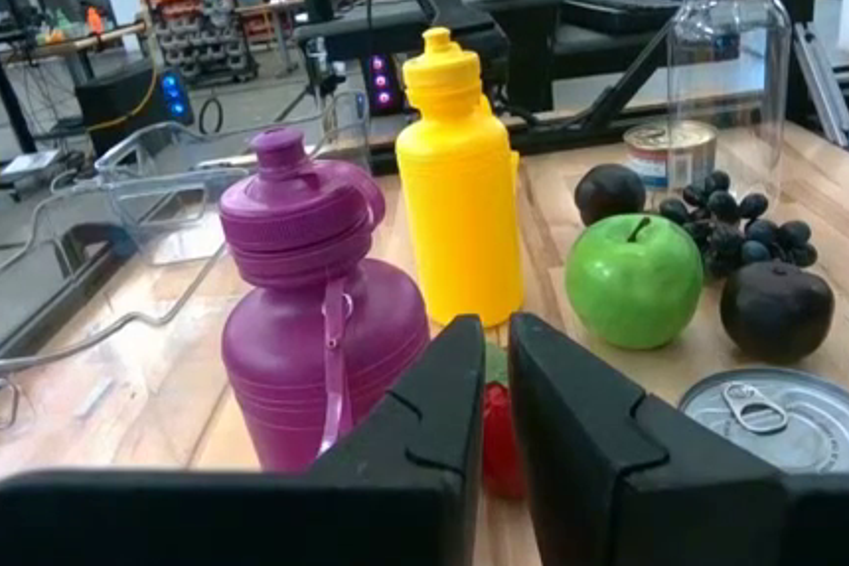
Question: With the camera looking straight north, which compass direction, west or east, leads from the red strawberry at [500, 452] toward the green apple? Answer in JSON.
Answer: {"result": "east"}

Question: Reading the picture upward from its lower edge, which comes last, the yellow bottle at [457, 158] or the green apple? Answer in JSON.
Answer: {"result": "the yellow bottle"}

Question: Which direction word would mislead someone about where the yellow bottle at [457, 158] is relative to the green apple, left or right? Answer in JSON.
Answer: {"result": "right"}

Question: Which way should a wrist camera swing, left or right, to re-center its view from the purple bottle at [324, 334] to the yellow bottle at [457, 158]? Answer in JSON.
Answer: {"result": "right"}

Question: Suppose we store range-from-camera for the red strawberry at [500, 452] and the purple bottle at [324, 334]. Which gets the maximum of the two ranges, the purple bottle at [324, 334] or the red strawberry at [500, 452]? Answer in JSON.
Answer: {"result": "the red strawberry"}

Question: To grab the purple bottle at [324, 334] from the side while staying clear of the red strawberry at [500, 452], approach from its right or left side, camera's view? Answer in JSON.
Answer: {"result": "left"}

